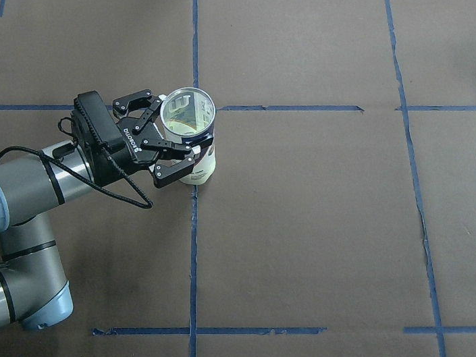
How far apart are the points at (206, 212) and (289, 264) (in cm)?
16.6
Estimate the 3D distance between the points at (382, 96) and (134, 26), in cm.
51.0
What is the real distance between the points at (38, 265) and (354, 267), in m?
0.502
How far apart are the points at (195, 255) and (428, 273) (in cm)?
39.2
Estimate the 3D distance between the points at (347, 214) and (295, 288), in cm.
16.0
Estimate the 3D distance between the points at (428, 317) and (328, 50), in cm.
52.2
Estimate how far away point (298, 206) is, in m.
0.829
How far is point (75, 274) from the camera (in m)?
0.788
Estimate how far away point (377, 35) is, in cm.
96.3
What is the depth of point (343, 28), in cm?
97.0
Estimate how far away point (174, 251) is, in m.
0.799
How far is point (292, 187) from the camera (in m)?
0.844
